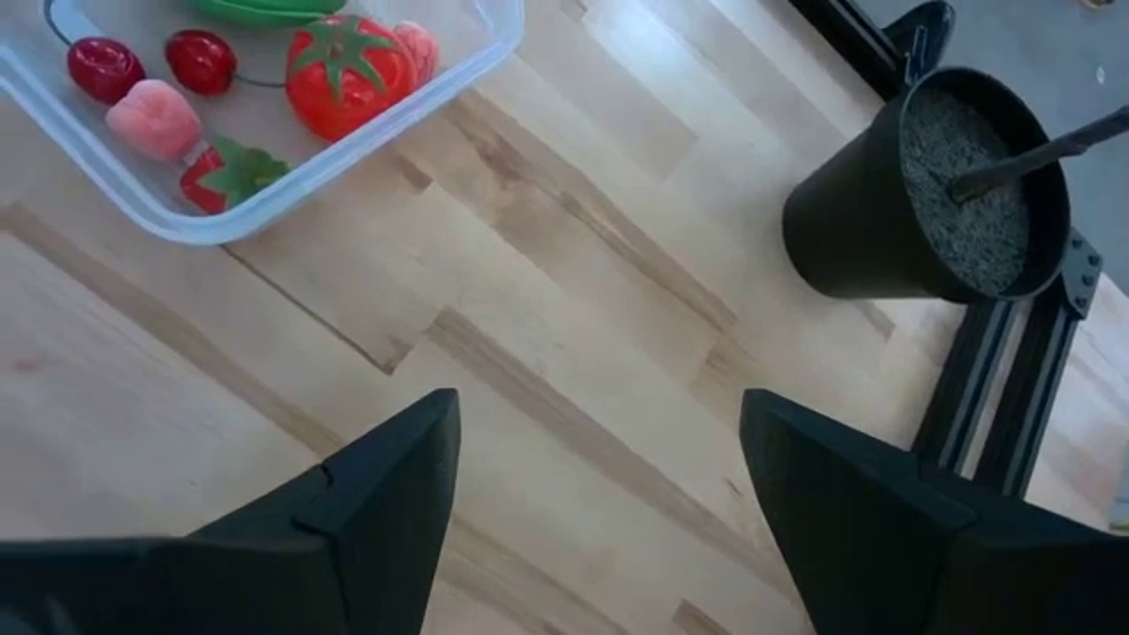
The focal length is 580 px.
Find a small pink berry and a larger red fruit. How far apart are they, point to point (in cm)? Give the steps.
Small pink berry: pixel (154, 122), depth ≈ 22.2 cm
Larger red fruit: pixel (350, 67), depth ≈ 22.7 cm
Offset across the image ≈ 7.8 cm
Depth offset = 22.7 - 22.2 = 0.5 cm
Distance = √(offset across the image² + depth offset²) = √(7.8² + 0.5²) = 7.8 cm
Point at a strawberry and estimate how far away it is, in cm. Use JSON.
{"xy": [233, 170], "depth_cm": 21.9}
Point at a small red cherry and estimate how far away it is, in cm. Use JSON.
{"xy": [198, 52], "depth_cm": 23.4}
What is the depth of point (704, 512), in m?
0.302
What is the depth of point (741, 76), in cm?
36.3
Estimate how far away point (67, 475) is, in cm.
21.3
